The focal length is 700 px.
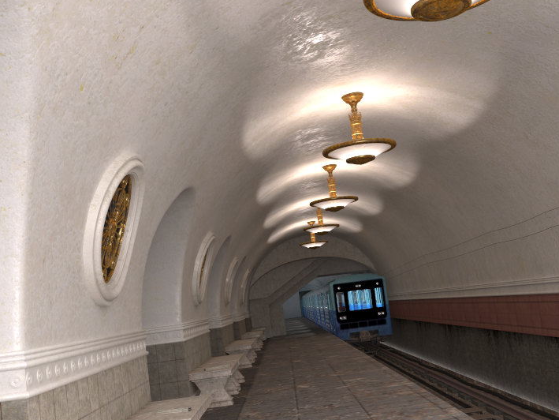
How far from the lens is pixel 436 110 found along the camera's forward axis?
391 inches

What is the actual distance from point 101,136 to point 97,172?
31cm

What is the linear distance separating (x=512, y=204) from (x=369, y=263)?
689 inches

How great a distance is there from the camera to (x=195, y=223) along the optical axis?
9906 millimetres

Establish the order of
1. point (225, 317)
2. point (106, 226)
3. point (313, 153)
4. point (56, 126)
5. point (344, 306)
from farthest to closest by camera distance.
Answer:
point (344, 306)
point (225, 317)
point (313, 153)
point (106, 226)
point (56, 126)

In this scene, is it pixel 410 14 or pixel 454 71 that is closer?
pixel 410 14

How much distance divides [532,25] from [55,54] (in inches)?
188

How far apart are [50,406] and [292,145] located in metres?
7.86

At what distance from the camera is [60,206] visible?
4.44 metres

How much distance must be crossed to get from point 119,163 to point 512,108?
536 centimetres

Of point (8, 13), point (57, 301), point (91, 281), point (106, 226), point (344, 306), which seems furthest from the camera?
point (344, 306)

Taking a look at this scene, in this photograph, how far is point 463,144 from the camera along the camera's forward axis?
10769 mm

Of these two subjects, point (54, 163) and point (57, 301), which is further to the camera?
point (57, 301)

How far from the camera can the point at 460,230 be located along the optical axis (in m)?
14.5

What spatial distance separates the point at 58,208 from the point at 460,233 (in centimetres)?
1147

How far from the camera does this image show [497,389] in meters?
14.0

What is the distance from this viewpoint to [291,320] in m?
57.1

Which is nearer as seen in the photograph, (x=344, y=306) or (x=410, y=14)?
(x=410, y=14)

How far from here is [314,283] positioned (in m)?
64.6

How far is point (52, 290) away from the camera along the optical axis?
14.5ft

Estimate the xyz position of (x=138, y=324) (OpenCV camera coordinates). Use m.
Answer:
(-1.39, 1.13, 6.95)

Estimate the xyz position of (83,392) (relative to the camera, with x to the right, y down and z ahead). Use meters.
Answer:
(-1.36, 1.27, 4.87)

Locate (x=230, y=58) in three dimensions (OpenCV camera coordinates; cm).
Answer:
(-43, -135, 635)
